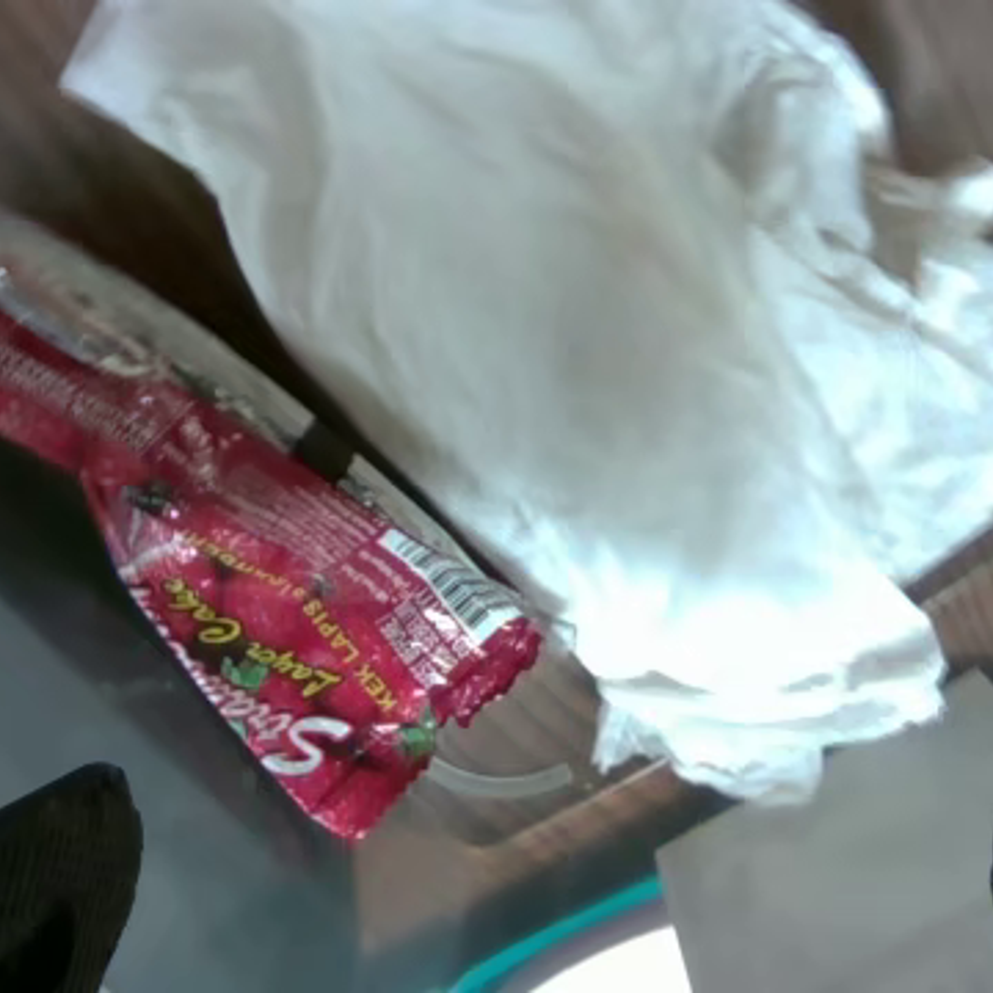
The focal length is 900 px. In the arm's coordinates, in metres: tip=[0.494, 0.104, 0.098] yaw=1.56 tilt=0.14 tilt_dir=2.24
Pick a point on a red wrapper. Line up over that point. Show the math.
Red wrapper: at (343, 638)
Going straight down, the gripper lands at: (521, 531)
Offset right in the picture ≈ -0.036 m
Offset up in the picture ≈ -0.026 m
Picture right, in the arm's axes = (cos(yaw), sin(yaw)) = (cos(1.56), sin(1.56)) = (0.011, 1.000)
Picture up, in the arm's axes = (-sin(yaw), cos(yaw)) = (-1.000, 0.011)
Move = offset right · picture right + offset up · picture up = -0.036 · (0.011, 1.000) + (-0.026) · (-1.000, 0.011) = (0.026, -0.036) m
Target = tip + move = (0.494, 0.104) + (0.026, -0.036) = (0.520, 0.068) m
Length of the move = √(0.026² + (-0.036)²) = 0.044 m
Lined up before the move (within 0.02 m)? 0.044 ≥ 0.02, so no
